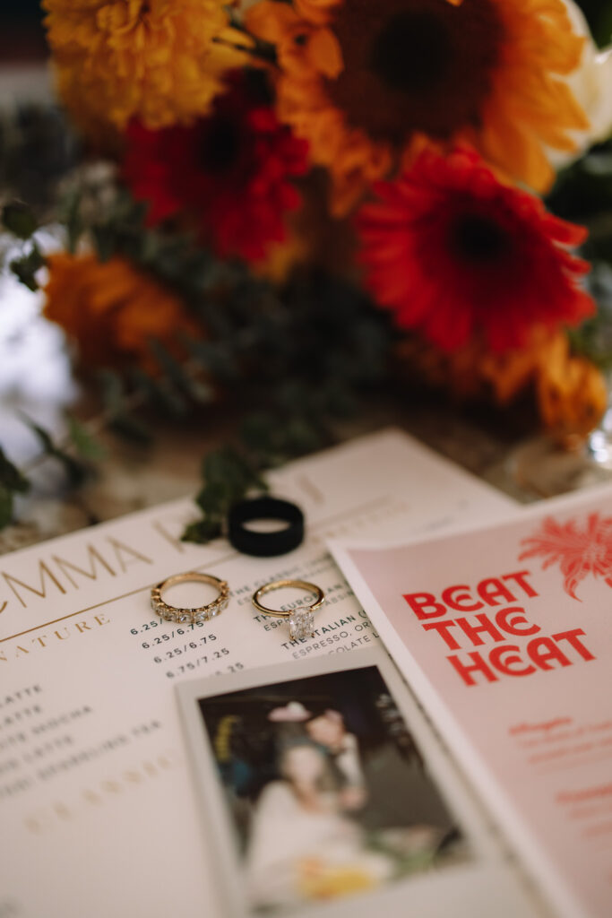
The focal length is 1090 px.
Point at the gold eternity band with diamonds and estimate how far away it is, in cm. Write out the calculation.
Pixel: (190, 612)
Opposite edges: (150, 602), (228, 595)
Apparent size = sqrt((228 - 150)**2 + (602 - 595)**2) = 78 px
Actual size ~ 2.2 cm
Distance = focal length * actual size / apparent size = 1090 * 2.2 / 78 = 30.7 cm
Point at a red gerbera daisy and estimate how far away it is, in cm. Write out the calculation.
Pixel: (469, 255)
Opposite edges: (361, 207), (593, 310)
Apparent size = sqrt((593 - 361)**2 + (310 - 207)**2) = 254 px
Actual size ~ 8.4 cm
Distance = focal length * actual size / apparent size = 1090 * 8.4 / 254 = 36.0 cm
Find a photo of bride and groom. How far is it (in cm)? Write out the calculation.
Pixel: (326, 790)
Opposite edges: (230, 694), (410, 874)
Apparent size = sqrt((410 - 230)**2 + (874 - 694)**2) = 255 px
Actual size ~ 6.1 cm
Distance = focal length * actual size / apparent size = 1090 * 6.1 / 255 = 26.1 cm
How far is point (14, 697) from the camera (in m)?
0.285
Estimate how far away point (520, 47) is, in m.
0.332
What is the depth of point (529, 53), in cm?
33.1
